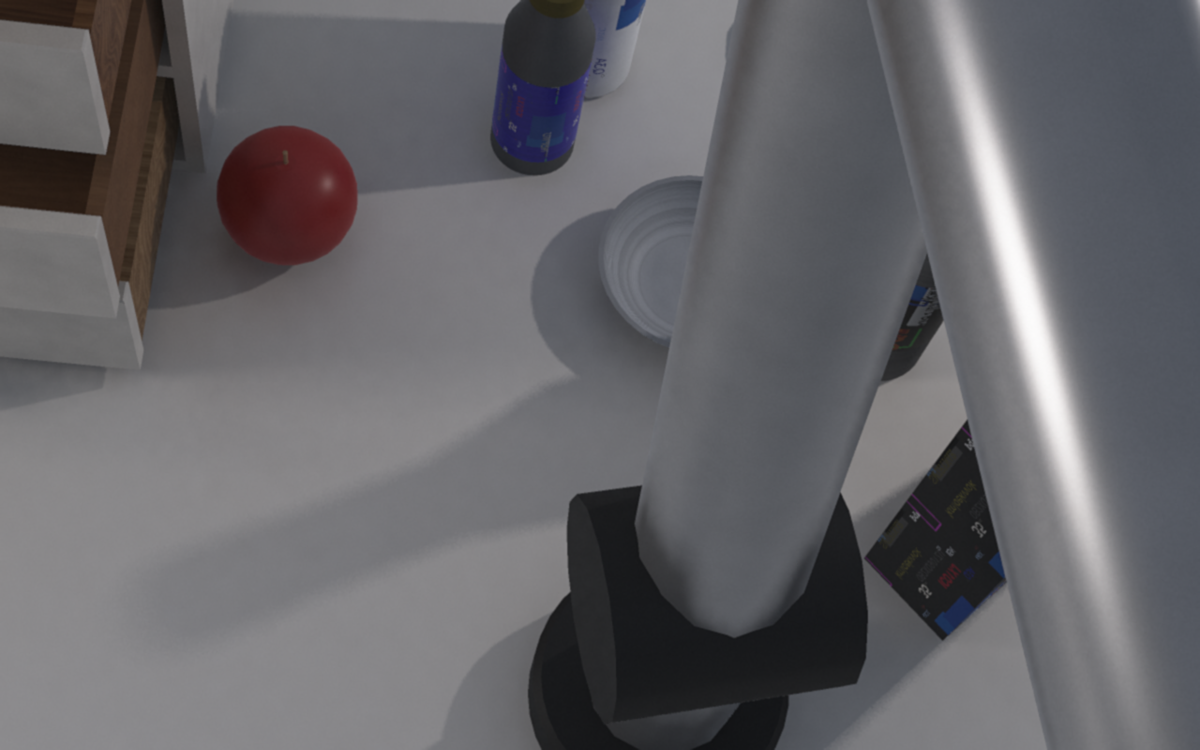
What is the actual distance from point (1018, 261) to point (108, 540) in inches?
27.32

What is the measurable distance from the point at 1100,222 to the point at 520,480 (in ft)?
2.186

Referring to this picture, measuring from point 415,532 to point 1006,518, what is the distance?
642mm

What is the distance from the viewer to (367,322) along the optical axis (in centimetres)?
105.1

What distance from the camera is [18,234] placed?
2.777ft

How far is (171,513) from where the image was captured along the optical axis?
991mm

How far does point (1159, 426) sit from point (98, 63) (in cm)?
57.9

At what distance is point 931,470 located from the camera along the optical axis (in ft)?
2.985

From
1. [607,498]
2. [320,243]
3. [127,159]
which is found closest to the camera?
[607,498]

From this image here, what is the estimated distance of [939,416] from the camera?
3.508ft

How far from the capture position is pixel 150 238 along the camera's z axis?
3.323ft

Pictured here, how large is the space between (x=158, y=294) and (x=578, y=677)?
1.042 feet

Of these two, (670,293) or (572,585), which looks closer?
(572,585)

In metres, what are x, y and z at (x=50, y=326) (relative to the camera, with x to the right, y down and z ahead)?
(-0.280, -0.025, 0.967)

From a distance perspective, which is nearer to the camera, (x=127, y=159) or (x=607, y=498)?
(x=607, y=498)

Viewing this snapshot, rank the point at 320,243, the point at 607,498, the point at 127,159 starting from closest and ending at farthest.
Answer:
the point at 607,498 < the point at 127,159 < the point at 320,243

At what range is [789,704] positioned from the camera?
0.988m

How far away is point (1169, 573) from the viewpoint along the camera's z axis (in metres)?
0.357

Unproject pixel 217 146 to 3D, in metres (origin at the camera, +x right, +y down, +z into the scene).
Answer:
(-0.219, -0.130, 1.086)

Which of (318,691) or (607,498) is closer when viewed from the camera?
(607,498)

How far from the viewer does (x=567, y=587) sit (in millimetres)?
1001

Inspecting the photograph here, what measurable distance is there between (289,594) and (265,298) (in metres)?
0.172

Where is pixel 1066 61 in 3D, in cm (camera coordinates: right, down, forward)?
(9.5, -6.4, 38.7)
